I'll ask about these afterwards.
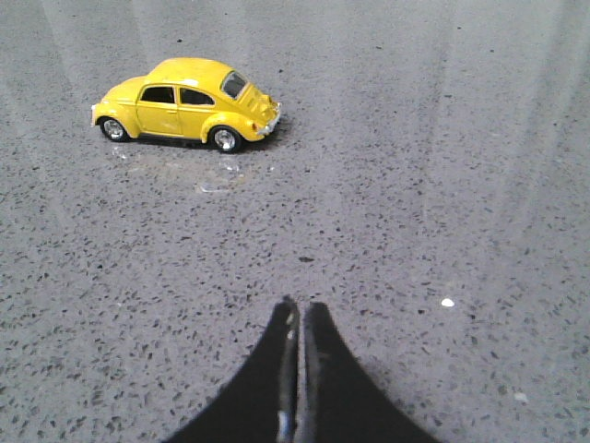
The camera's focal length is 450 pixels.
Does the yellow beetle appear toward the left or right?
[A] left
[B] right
A
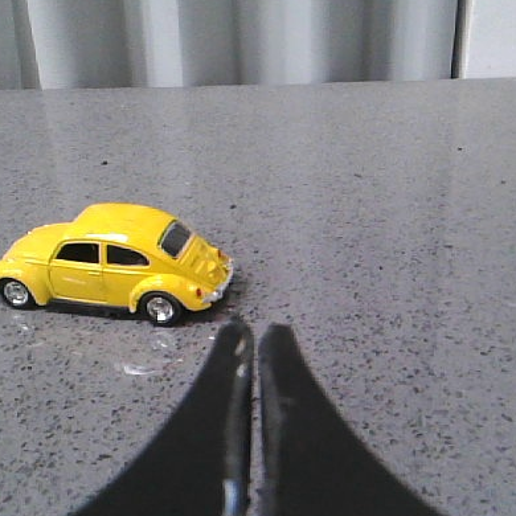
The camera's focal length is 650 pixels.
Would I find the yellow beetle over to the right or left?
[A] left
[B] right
A
